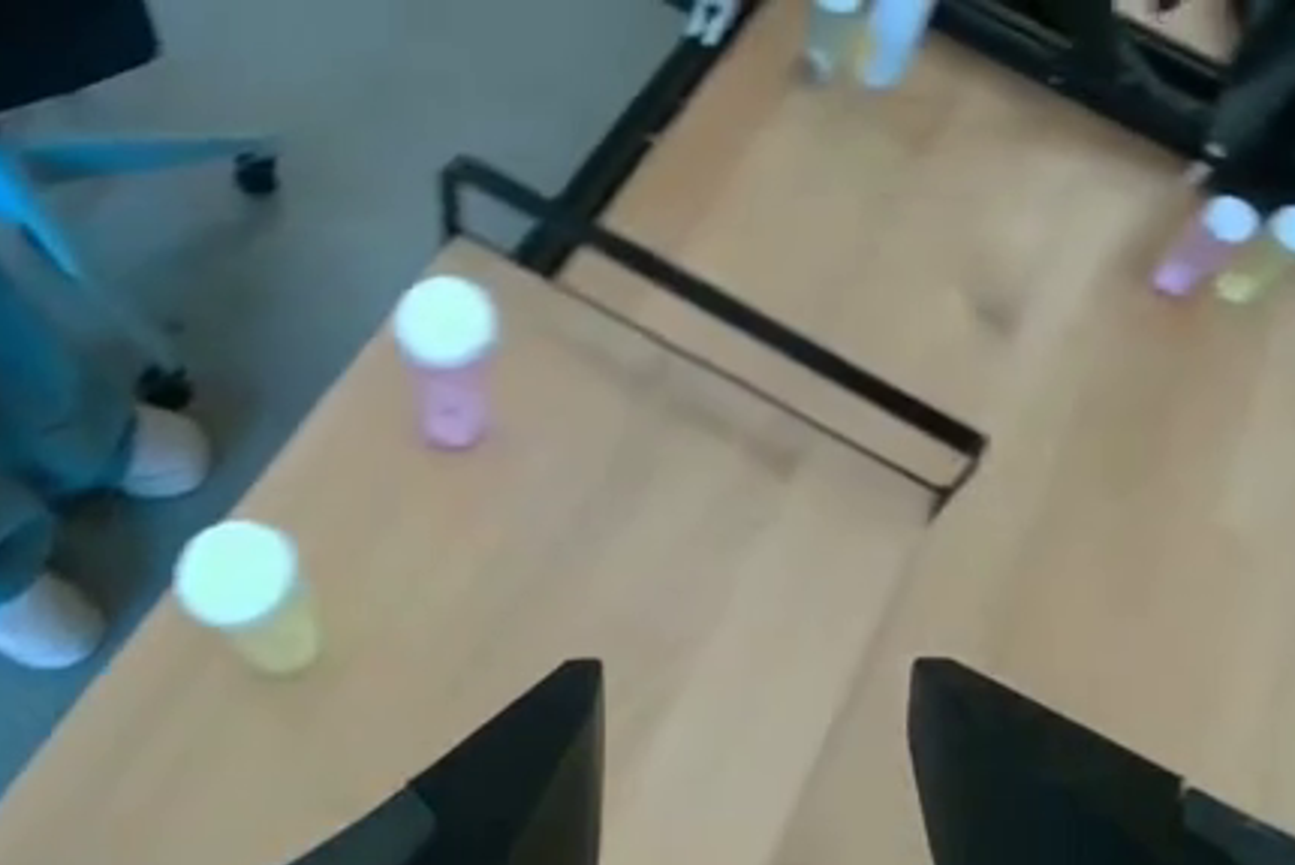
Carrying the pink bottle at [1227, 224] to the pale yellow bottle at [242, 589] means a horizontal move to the left in the frame.
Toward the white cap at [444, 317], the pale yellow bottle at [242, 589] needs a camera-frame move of 1.6in to the right, 2.9in up and 1.5in forward.
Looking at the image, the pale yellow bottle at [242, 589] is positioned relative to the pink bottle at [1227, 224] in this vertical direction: down.
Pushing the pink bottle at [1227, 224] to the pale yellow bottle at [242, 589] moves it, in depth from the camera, closer
